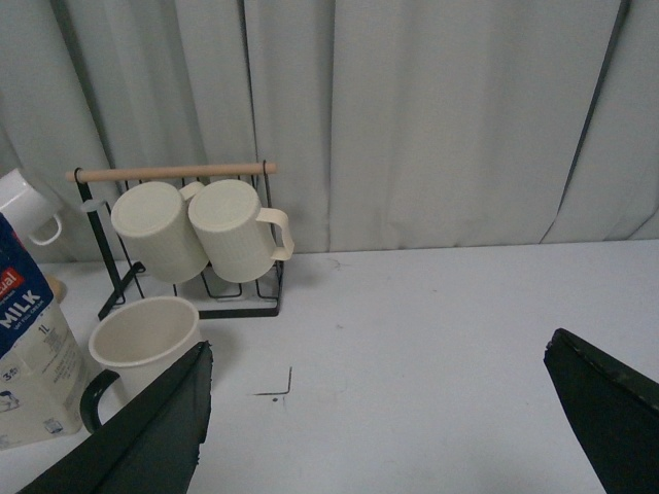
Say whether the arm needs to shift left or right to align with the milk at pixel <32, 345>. left
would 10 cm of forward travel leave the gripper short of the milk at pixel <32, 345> yes
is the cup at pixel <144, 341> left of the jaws yes
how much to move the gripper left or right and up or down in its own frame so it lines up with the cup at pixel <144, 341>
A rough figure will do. 0.20 m to the left / 0.22 m down
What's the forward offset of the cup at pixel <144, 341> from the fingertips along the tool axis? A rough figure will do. 0.24 m
